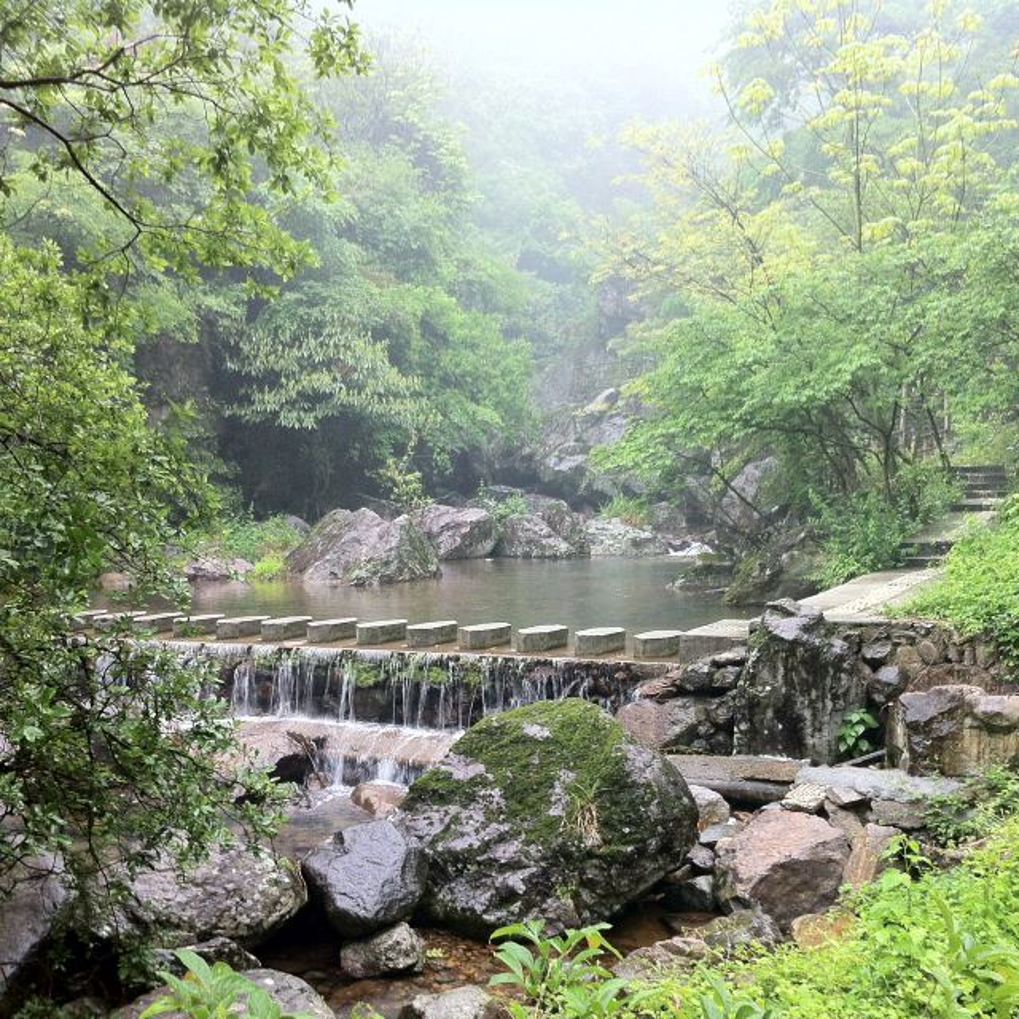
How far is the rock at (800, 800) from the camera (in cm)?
616.8
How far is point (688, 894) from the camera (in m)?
5.715
